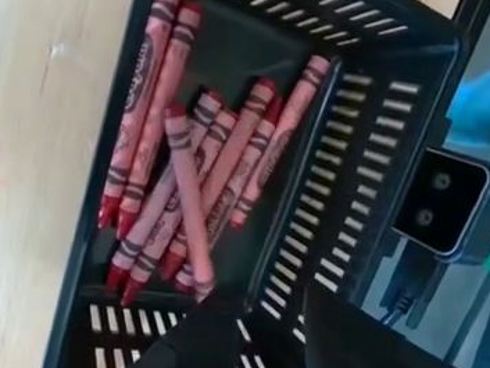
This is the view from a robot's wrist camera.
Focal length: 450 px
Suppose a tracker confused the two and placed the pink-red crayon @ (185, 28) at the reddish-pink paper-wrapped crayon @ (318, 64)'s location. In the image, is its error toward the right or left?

Right

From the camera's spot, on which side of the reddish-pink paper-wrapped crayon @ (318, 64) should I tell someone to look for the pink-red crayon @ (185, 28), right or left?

Left

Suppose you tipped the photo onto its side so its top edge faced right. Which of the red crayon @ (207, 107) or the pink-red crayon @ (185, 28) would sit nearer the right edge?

The pink-red crayon

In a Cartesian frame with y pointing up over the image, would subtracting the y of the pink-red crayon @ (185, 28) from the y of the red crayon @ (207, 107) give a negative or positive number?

Negative

